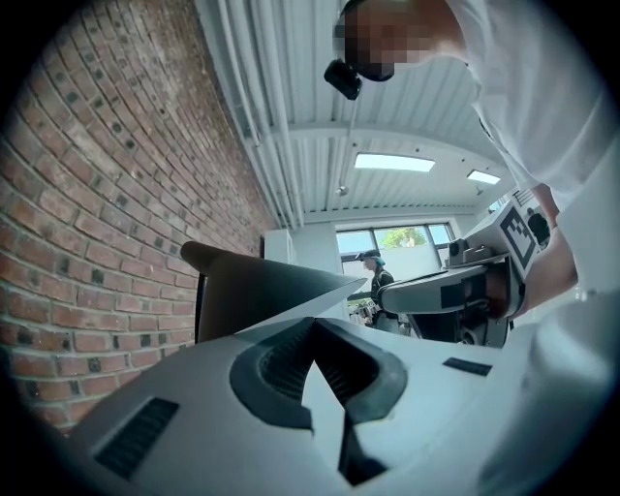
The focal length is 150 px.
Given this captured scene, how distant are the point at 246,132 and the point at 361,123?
1.305 meters

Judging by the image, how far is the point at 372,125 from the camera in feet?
4.472

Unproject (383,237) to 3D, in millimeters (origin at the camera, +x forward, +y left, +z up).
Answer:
(3355, -1751, 229)

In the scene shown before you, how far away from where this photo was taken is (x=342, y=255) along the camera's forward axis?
3.218 m

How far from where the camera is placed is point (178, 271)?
0.497 meters

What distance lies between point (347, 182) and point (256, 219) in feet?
5.710

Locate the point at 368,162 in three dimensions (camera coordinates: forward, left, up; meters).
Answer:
(1.575, -0.699, 1.039)

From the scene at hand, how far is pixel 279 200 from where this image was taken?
222.9 centimetres

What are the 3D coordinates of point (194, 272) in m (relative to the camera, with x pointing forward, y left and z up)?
(0.597, 0.569, -0.124)

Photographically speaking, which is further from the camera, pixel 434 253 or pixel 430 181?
pixel 434 253

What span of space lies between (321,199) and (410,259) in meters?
2.543

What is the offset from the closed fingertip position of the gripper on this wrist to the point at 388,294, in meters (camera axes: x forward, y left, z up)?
(0.014, -0.064, 0.010)

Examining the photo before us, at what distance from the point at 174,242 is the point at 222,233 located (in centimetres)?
40.1

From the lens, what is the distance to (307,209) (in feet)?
10.408

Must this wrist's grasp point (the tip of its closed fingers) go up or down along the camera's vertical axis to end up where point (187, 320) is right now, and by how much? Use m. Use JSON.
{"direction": "down", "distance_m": 0.271}

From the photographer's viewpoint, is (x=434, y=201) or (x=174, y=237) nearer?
(x=174, y=237)

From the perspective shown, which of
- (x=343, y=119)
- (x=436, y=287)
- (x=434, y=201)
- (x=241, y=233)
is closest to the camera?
(x=436, y=287)

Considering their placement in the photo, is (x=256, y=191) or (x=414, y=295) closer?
(x=414, y=295)

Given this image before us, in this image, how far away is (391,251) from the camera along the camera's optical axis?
3.222 m

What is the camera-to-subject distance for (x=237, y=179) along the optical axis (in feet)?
3.740

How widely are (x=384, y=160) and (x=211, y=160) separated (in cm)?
179.0

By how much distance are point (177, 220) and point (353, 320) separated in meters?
2.844

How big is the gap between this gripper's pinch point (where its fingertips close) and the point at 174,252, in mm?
696

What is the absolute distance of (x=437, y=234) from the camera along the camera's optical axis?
10.967ft

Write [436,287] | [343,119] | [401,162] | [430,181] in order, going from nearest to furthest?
1. [436,287]
2. [343,119]
3. [401,162]
4. [430,181]

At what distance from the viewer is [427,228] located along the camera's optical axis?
3.409 meters

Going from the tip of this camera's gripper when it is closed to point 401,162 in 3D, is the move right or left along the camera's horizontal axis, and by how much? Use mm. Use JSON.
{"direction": "right", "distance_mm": 1142}
